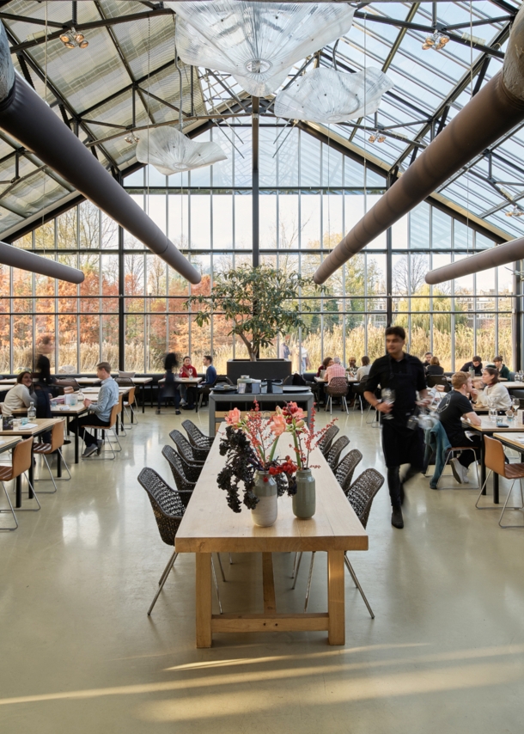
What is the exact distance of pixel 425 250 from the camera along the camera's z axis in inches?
645

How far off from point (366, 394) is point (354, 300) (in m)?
11.9

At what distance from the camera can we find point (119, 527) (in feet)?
16.8

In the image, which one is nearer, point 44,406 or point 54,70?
point 44,406

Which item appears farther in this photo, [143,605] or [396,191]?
[396,191]

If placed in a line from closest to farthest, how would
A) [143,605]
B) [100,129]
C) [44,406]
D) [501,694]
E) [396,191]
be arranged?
[501,694]
[143,605]
[396,191]
[44,406]
[100,129]

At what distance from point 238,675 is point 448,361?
48.6 ft

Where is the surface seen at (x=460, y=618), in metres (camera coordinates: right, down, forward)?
(1.20, 1.52, 3.33)

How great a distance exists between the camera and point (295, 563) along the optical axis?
4.07 meters

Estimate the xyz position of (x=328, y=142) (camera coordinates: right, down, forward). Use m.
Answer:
(1.98, -6.67, 16.41)

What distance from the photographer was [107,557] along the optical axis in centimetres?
438

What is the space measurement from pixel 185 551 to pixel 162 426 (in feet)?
27.6

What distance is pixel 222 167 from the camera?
16.5 m

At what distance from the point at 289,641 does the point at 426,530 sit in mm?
2260

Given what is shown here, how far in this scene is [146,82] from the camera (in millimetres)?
12555

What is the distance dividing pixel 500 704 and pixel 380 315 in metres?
14.3

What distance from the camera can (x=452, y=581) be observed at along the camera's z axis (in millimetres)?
3863

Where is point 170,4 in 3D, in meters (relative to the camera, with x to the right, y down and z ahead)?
(-0.67, -2.65, 4.05)

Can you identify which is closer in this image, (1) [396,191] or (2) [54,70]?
(1) [396,191]

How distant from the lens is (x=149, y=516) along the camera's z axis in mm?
5406

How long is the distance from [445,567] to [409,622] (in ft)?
3.11

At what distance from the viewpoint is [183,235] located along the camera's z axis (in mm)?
16438

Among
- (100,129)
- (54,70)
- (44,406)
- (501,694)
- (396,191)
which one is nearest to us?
(501,694)
